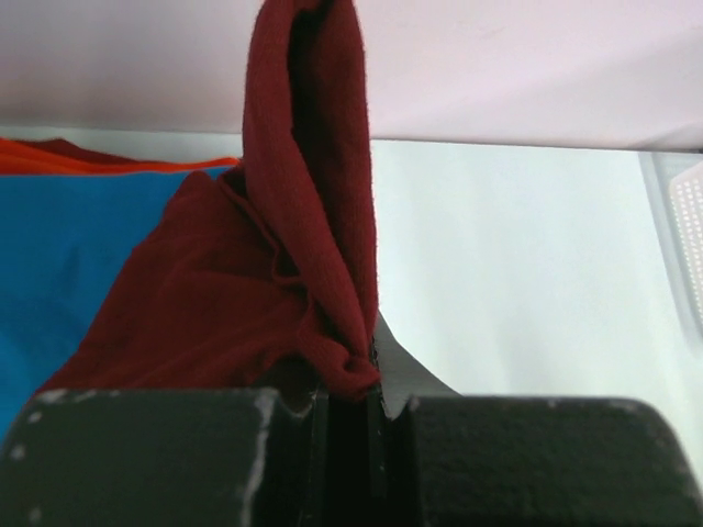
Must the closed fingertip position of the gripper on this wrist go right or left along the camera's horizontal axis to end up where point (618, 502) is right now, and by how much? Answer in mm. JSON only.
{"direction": "right", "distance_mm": 20}

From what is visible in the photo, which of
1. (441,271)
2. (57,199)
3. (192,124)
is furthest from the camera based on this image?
(441,271)

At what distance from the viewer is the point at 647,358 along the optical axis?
0.61 metres

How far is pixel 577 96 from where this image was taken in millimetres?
432

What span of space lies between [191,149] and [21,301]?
175 millimetres

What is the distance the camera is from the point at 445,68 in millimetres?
334

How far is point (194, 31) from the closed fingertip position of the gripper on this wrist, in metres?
0.20

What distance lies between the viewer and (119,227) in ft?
0.87

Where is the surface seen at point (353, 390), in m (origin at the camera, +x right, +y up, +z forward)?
(0.000, -0.023, 0.081)

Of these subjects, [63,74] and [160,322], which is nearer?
[160,322]

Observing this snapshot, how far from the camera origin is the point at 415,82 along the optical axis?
348mm

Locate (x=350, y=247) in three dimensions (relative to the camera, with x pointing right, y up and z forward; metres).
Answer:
(-0.001, 0.004, 0.096)

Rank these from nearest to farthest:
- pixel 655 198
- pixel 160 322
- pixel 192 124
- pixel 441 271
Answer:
pixel 160 322
pixel 192 124
pixel 441 271
pixel 655 198

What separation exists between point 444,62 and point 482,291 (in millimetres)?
257

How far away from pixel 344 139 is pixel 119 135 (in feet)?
1.02

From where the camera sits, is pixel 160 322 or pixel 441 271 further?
pixel 441 271

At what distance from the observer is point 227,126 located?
36.7 cm

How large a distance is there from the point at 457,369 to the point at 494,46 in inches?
11.93

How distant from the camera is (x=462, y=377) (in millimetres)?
453

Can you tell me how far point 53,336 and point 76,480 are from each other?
268mm

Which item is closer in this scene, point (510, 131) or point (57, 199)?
point (57, 199)

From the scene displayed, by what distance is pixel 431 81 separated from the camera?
350mm

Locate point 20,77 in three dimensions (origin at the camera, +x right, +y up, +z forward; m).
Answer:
(-0.203, 0.115, 0.258)

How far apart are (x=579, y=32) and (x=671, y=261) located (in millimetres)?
529

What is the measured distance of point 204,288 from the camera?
13.3 cm

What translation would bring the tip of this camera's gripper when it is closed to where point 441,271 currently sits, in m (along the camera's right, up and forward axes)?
(0.094, 0.013, 0.313)

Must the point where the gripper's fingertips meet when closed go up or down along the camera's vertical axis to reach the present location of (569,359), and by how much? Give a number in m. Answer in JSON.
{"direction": "down", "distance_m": 0.098}
